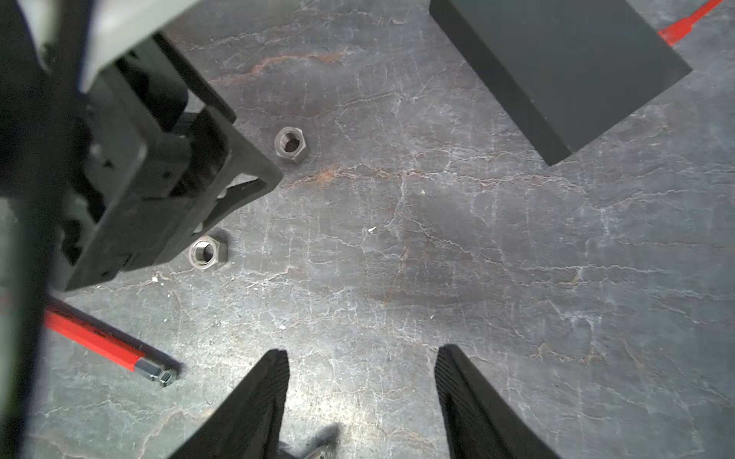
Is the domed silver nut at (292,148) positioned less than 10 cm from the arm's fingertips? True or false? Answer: False.
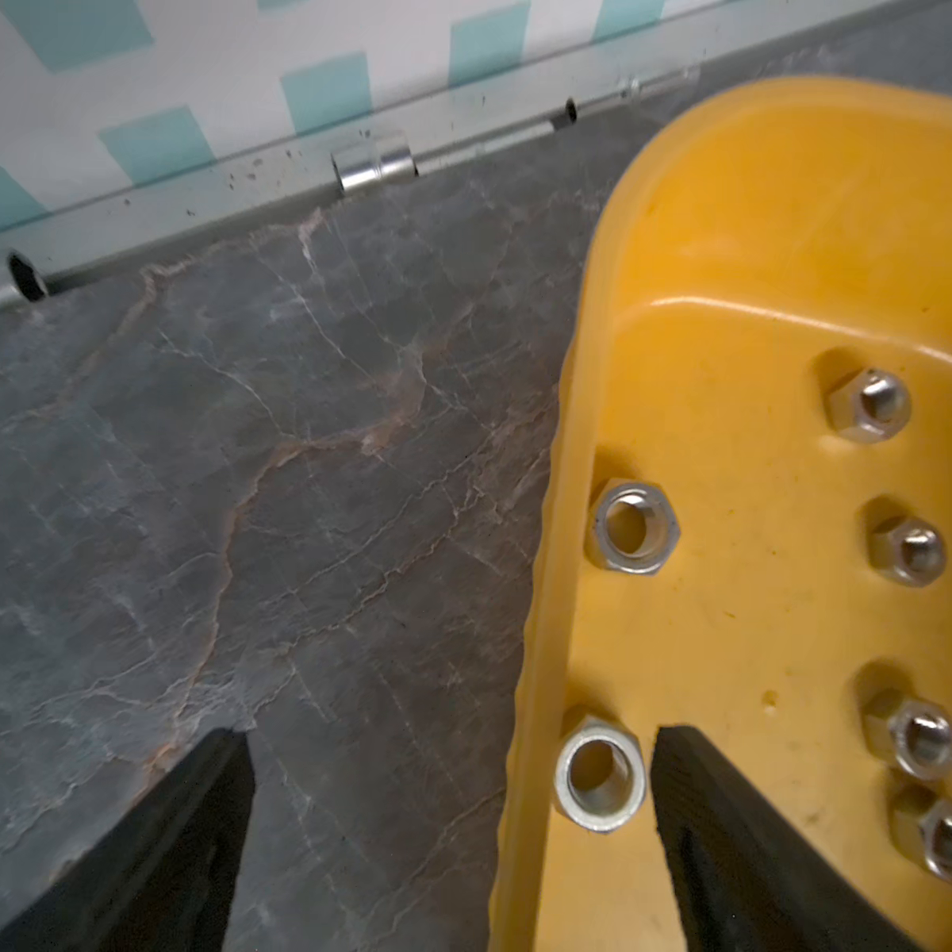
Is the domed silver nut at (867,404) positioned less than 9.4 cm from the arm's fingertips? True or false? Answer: False.
